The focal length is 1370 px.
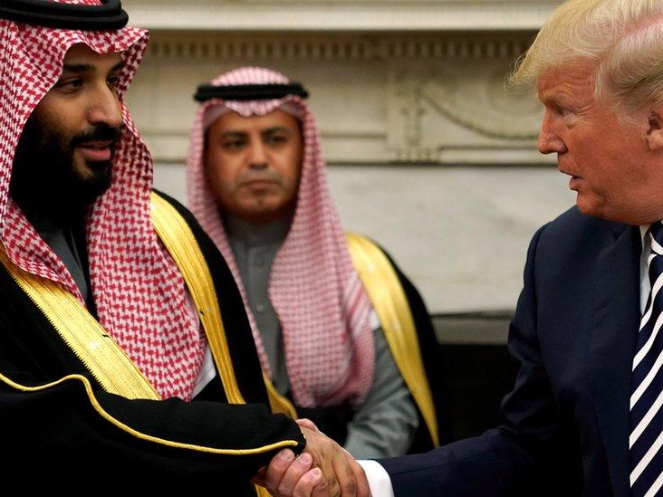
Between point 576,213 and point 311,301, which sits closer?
point 576,213

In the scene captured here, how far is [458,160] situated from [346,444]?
1.49 meters

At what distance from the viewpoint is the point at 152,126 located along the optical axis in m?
5.43

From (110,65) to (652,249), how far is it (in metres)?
1.22

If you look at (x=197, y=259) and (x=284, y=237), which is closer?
(x=197, y=259)

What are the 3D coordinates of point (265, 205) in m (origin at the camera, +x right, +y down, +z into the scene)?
(-0.22, -0.15, 4.62)

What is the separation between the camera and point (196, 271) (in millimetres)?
3193

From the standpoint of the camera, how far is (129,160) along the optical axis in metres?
3.18

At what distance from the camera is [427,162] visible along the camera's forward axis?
5401 millimetres

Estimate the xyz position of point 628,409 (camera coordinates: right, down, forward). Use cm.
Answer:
(59, 32, 272)

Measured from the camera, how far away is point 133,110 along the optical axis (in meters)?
5.42

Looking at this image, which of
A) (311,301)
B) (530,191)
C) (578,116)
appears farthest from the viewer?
(530,191)

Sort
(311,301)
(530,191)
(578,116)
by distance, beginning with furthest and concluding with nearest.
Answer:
(530,191) → (311,301) → (578,116)

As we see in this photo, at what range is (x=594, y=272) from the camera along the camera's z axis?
2906mm

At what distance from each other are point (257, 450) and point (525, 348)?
695 mm

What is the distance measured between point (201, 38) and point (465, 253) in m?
1.33

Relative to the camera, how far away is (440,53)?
5.30m

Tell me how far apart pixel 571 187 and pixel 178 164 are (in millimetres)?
2901

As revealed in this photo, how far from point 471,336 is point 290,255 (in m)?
0.89

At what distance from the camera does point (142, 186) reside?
319cm

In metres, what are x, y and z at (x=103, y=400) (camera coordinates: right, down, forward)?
(-0.45, 0.30, 2.72)

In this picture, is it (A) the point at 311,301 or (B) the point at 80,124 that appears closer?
(B) the point at 80,124

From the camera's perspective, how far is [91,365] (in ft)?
9.28
